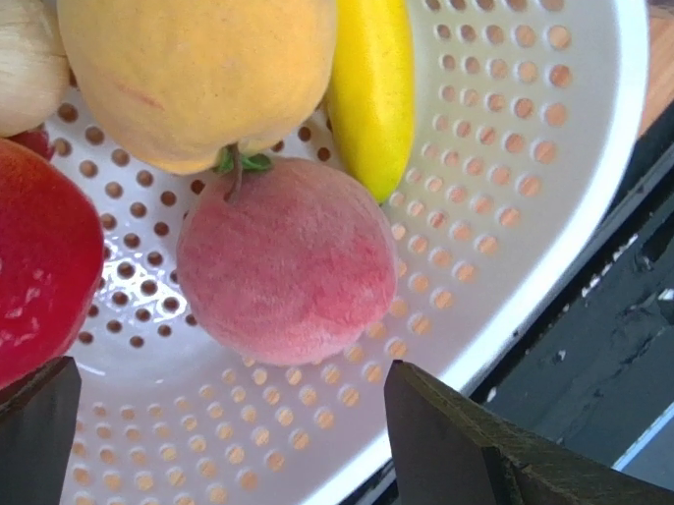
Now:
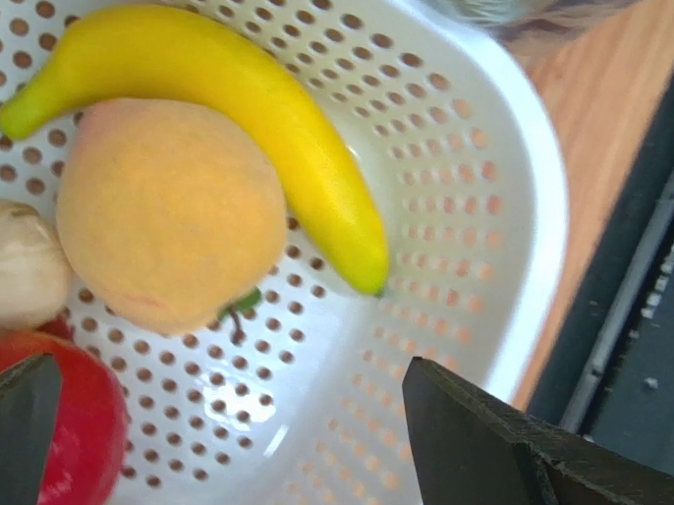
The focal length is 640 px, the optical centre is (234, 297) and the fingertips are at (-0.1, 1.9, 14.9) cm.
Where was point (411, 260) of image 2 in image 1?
[423, 181]
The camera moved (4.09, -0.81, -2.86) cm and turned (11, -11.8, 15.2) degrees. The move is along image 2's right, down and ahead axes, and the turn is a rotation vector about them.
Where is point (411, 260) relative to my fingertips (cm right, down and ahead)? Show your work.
In image 1: (423, 181)
Lens distortion: small
With the camera's turn undone = (423, 181) rotated by (-11, 11.8, -15.2) degrees = (546, 234)
Parallax in x = 546 - 411 = 135 px
Pixels from centre = 546 - 234 = 312 px
Depth = (focal length * move right - pixels from centre * move ahead) / parallax = (640 * 4.09 - 312 * (-2.86)) / 135 = (2617.6 - (-892.32)) / 135 = 3509.92 / 135 = 26.0 cm
Right of the camera = (x - centre x) * depth / focal length = (411 - 234) * 26.0 / 640 = 7.2 cm
Down from the camera = (y - centre y) * depth / focal length = (260 - 297) * 26.0 / 640 = -1.5 cm
From the fingertips = (right, down, depth) - fingertips = (7.2, -1.5, 26.0) - (-0.1, 1.9, 14.9) = (7.3, -3.4, 11.1) cm
Would the fingertips close on that exact spot? no
